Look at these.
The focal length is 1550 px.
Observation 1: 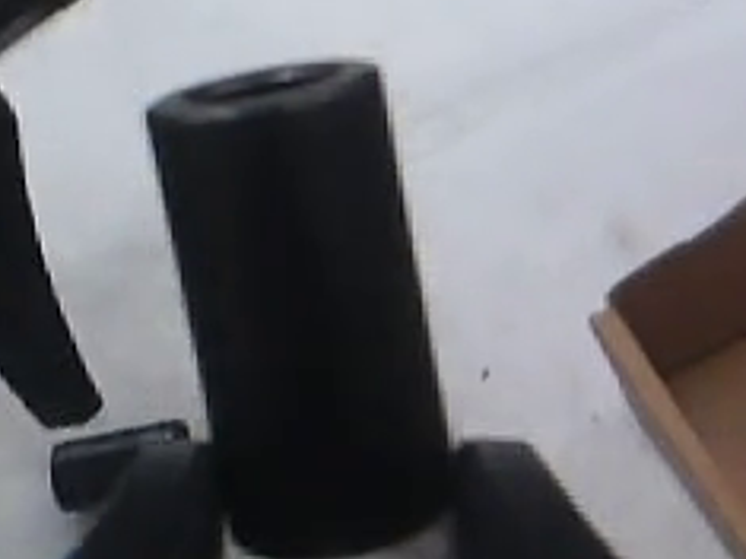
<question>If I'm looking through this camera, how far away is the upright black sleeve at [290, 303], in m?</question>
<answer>Approximately 0.111 metres.</answer>
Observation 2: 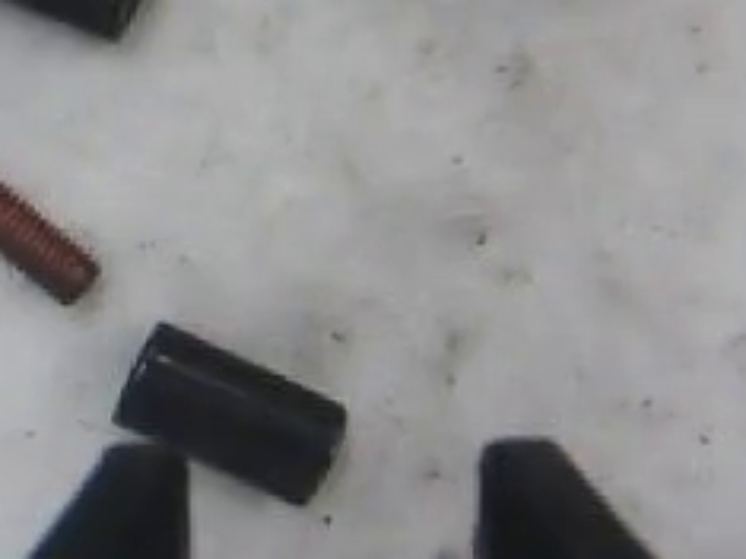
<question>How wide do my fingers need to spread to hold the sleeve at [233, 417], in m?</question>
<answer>Approximately 0.017 metres.</answer>
